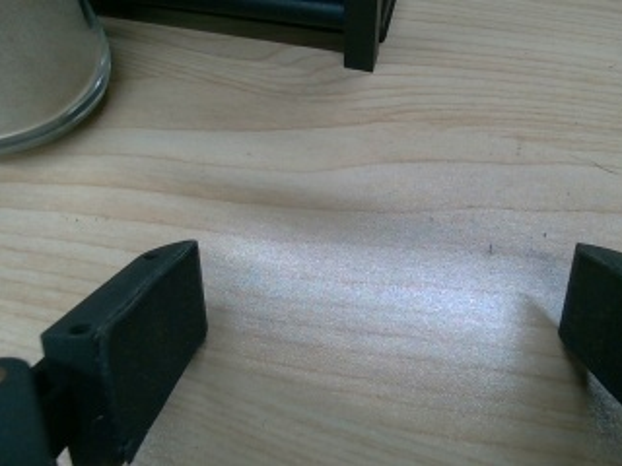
(1) Give the depth of the spot at pixel (172, 74) relative to the camera. Answer in inches. Use a full sentence.
Solution: The camera is separated from the spot at pixel (172, 74) by 2.6 in.
(2) Work out how far the spot at pixel (240, 33) is from the camera's viewpoint. Answer in inches. Use a full sentence.
Solution: The z-distance from the camera to the spot at pixel (240, 33) is 2.7 in.
(3) the depth at the spot at pixel (463, 33), in inches? Use a full sentence.
Solution: In this image, the depth of the spot at pixel (463, 33) is roughly 2.6 in.
